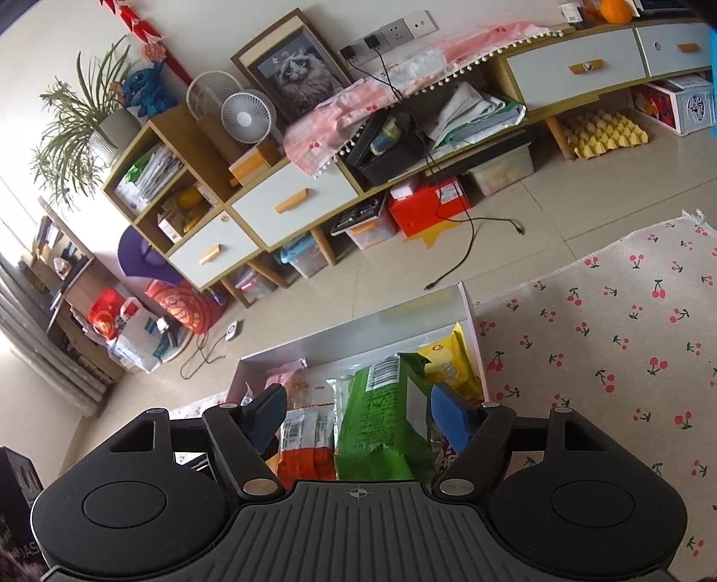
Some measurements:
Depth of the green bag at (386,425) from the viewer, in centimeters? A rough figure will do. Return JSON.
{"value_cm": 16}
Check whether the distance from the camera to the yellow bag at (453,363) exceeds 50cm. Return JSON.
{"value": false}
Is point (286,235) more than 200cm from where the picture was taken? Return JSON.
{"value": false}
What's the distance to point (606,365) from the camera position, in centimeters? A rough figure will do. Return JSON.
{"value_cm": 18}
